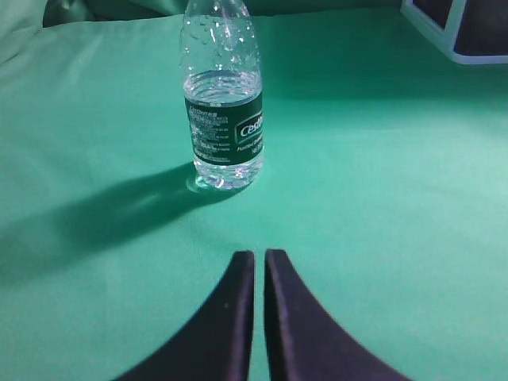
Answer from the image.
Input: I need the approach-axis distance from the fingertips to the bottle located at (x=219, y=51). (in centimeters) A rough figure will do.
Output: approximately 17 cm
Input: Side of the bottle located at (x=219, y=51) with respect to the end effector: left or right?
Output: left
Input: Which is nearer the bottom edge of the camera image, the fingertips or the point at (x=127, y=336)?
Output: the point at (x=127, y=336)
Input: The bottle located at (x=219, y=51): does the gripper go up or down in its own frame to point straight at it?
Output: up
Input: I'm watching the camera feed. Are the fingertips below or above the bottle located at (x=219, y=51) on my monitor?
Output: below
